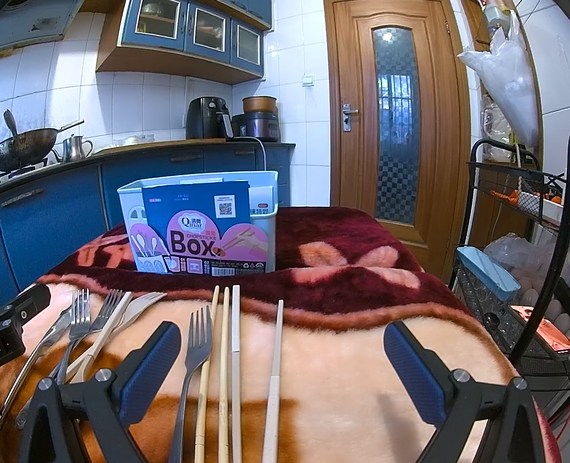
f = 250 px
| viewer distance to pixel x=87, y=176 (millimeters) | 569 |
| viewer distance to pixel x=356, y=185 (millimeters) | 1483 |
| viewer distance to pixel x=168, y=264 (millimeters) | 268 |
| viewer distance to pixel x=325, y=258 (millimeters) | 328 |
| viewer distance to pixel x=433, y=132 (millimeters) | 1149 |
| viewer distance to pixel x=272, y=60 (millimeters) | 1478 |
